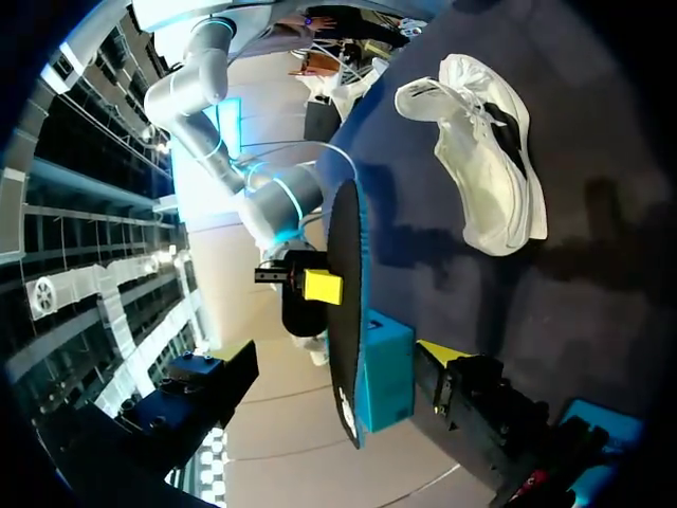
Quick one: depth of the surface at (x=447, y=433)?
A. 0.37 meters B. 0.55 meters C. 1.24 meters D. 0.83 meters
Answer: A
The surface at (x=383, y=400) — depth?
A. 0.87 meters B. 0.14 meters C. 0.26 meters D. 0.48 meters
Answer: D
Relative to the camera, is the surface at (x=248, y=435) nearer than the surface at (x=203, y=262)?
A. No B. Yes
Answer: B
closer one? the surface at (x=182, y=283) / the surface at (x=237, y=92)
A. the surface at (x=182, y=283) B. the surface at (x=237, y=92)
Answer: B
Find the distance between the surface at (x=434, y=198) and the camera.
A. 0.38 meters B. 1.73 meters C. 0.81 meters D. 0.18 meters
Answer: A
